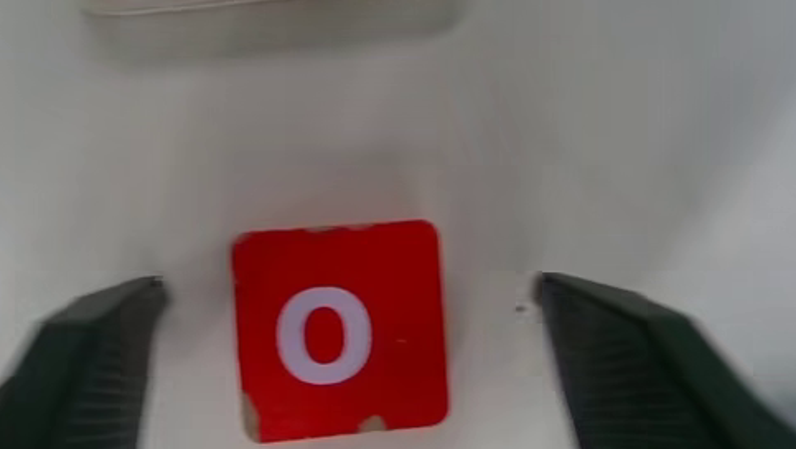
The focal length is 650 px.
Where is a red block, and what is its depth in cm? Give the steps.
Pixel: (340, 314)
Endpoints: (238, 338), (444, 324)
Apparent span = √((444 − 238)² + (338 − 324)²) = 206 px
True span ≈ 3.1 cm
Depth = focal length × true span ÷ apparent span = 650 × 3.1 ÷ 206 = 9.8 cm
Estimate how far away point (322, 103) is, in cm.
10.8
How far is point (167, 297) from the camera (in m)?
0.11
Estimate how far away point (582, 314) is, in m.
0.09
